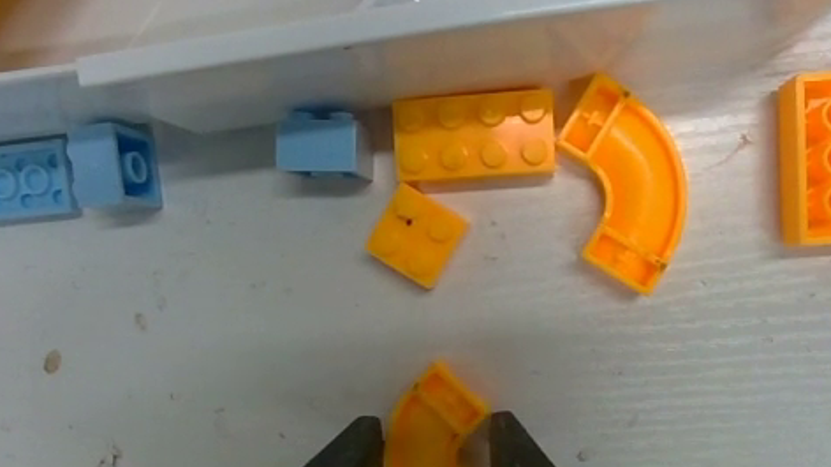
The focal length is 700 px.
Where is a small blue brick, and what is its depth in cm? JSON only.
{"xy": [113, 157], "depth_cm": 13.9}
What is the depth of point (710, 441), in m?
0.149
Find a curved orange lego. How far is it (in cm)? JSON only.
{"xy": [615, 136], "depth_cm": 13.8}
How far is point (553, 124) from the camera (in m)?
0.142
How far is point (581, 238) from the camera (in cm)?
14.6
